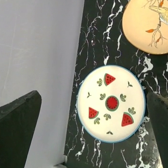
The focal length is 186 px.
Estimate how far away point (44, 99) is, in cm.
53.7
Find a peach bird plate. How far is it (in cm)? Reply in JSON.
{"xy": [164, 13], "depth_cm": 46.9}
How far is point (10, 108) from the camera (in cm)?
10.0
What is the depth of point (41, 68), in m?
0.521
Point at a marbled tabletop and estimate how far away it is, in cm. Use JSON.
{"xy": [105, 39], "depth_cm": 56.0}
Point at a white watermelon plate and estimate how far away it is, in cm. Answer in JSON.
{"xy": [110, 103], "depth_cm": 50.8}
